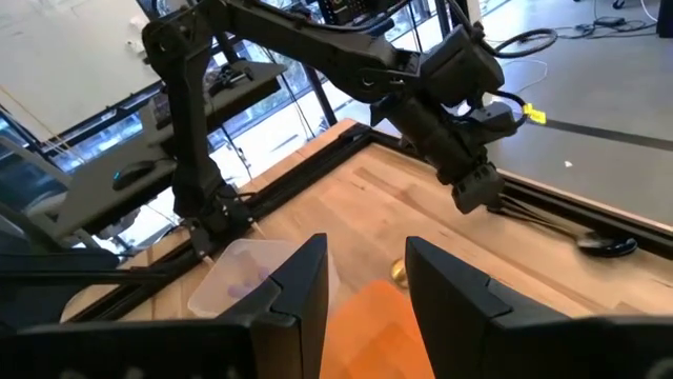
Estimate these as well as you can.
closest to cam between pixel (348,93) and pixel (278,215)?
=> Pixel (348,93)
how far away is pixel (348,93) from pixel (641,41)
=> 2.868 m
Is pixel (252,91) out past 2 m from the camera? True or false?
=> False
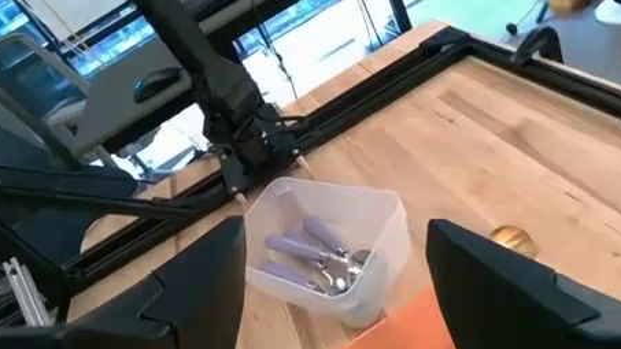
closest to cam between pixel (479,215) and pixel (139,81)?
=> Pixel (479,215)
how far away is pixel (410,312) from pixel (139,81)
=> 1.012 m
Is pixel (403,270) out past 0.9 m from the camera? True or false?
=> False
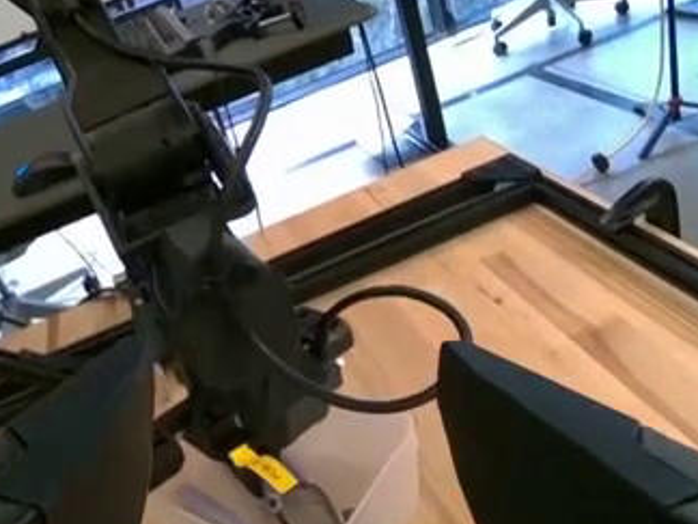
closest to cam between pixel (341,277) and pixel (498,423)?
=> Pixel (498,423)
how far away is pixel (498,423) from pixel (597,76)
=> 3.229 m
Is pixel (438,318) out past 1 m from the camera? True or false?
=> False
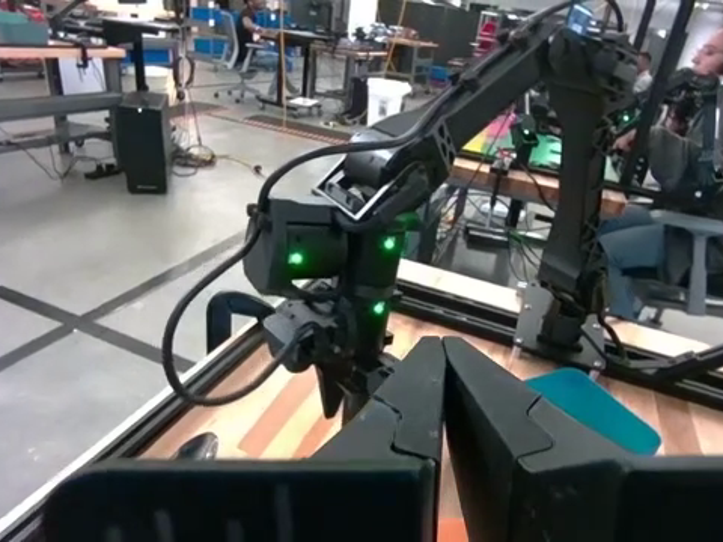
closest to cam between pixel (110,408) and pixel (491,241)?
=> Pixel (110,408)
how far away is pixel (327,404) from pixel (371,128)
=> 0.267 m
Is pixel (473,188) out past 2.5 m from the camera? True or false?
=> False
